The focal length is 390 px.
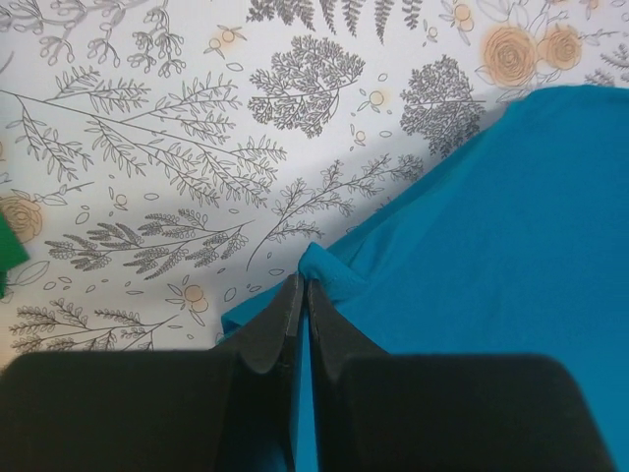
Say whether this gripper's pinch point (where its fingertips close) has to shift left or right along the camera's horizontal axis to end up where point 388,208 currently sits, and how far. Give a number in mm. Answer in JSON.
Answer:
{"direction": "right", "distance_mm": 52}

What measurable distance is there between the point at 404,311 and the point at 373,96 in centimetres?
13.8

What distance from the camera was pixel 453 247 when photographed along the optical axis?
254 mm

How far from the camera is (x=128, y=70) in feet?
0.701

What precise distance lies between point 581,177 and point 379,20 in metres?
0.175

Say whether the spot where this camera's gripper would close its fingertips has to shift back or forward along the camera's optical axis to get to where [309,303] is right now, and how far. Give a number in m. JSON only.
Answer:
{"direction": "back", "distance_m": 0.033}

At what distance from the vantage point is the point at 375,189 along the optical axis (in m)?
0.244

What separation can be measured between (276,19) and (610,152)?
0.245 meters

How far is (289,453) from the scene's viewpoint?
0.241 ft

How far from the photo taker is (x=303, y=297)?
0.399 feet

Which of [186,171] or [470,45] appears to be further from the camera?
[470,45]

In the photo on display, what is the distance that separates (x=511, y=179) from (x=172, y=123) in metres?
0.218

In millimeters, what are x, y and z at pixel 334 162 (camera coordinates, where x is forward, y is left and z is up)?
(238, -17, 47)

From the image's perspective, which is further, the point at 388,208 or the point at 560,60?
the point at 560,60

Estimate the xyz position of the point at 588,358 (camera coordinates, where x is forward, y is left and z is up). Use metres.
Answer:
(0.281, -0.208, -0.088)

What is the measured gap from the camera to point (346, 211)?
241 mm

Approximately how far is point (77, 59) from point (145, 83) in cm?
3.7

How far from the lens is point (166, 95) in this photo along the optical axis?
21.8cm

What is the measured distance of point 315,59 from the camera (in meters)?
0.231

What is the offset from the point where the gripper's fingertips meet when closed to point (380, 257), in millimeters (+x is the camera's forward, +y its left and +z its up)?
(82, -46, 7)

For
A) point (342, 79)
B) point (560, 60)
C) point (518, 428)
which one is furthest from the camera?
point (560, 60)

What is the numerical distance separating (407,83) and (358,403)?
24.7cm

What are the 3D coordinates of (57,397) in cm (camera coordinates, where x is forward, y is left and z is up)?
(3.0, 2.0, -1.3)

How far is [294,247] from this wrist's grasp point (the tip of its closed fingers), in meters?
0.089

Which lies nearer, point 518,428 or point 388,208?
point 518,428

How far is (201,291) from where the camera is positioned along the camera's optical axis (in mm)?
229

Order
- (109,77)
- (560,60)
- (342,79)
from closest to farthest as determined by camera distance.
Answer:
(109,77) < (342,79) < (560,60)
